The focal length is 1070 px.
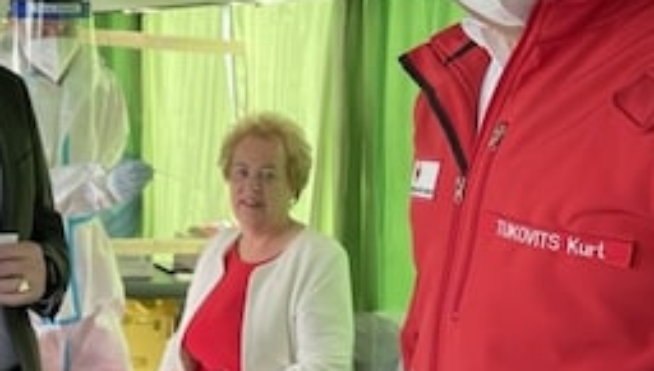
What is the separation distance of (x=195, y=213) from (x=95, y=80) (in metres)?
2.42

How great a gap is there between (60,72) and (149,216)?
283cm

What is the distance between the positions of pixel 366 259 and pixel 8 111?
2169 millimetres

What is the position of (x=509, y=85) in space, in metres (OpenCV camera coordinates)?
(0.20, -0.11, 1.20)

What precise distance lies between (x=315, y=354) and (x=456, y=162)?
1.56m

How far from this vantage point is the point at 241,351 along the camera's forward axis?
9.47 feet

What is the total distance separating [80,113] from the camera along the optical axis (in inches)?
129

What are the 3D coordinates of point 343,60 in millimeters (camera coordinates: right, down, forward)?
(58, -458, 3919)

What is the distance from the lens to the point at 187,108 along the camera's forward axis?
568 cm

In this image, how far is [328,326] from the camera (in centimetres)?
281

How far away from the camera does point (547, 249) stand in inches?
43.5

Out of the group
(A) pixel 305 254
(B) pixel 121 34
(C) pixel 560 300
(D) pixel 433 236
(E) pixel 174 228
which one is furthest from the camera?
(E) pixel 174 228

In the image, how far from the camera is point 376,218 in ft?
12.7

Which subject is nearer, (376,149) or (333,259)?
(333,259)

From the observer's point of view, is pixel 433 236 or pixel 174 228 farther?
pixel 174 228

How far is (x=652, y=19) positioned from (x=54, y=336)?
8.40 ft

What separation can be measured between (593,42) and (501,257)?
245 mm

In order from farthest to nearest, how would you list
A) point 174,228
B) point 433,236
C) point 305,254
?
point 174,228 > point 305,254 > point 433,236

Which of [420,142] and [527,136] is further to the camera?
[420,142]

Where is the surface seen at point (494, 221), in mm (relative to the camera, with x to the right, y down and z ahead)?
(180, 39, 1170)

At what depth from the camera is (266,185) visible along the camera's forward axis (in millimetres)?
3005

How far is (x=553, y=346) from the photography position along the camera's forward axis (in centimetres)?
110

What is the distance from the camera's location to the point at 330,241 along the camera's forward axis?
116 inches
